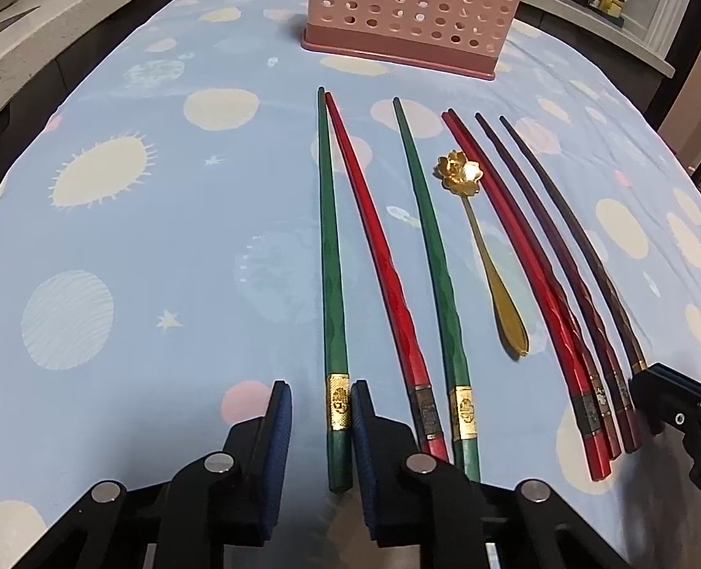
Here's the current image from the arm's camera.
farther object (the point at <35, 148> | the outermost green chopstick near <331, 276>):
the point at <35, 148>
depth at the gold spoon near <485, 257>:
17.3 cm
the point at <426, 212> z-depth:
18.1 cm
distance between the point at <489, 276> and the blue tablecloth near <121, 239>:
17.0 cm
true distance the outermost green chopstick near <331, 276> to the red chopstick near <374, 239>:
2.7 cm
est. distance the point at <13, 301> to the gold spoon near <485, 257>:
22.6 cm
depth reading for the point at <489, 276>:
16.7 cm
